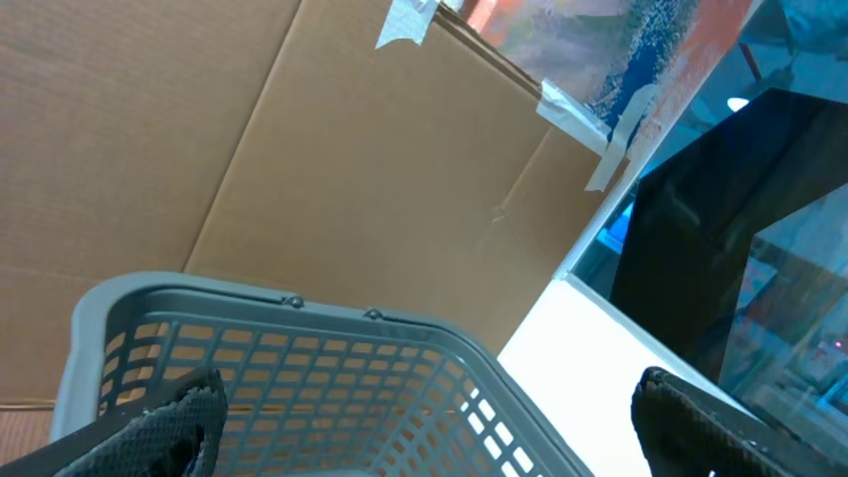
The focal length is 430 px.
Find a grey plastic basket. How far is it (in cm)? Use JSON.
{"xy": [369, 395], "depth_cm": 53.9}
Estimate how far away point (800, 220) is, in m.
0.604
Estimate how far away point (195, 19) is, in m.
0.356
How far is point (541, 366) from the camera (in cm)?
80.0
